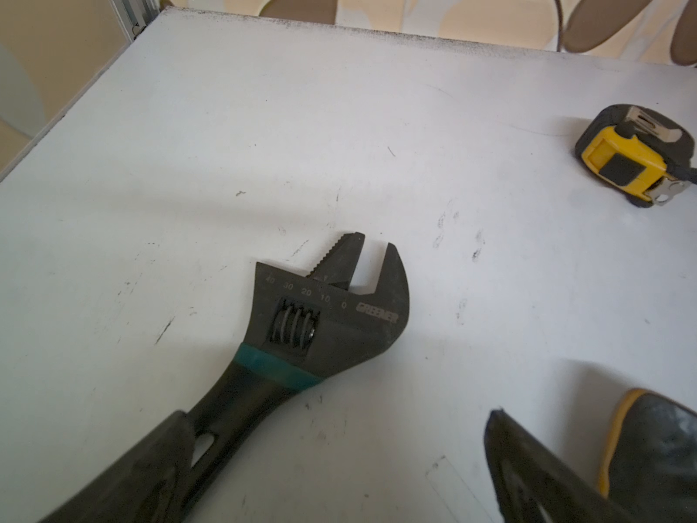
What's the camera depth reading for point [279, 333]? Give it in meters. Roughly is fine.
Along the camera's viewing axis, point [279, 333] is 0.14 m out.
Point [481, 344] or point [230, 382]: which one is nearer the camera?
Of the two, point [481, 344] and point [230, 382], the one nearest the camera is point [230, 382].
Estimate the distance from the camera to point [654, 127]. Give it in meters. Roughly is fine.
Seen from the camera, point [654, 127] lies at a depth of 0.21 m.
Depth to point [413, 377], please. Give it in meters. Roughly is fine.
The picture puts point [413, 377] at a depth of 0.15 m.
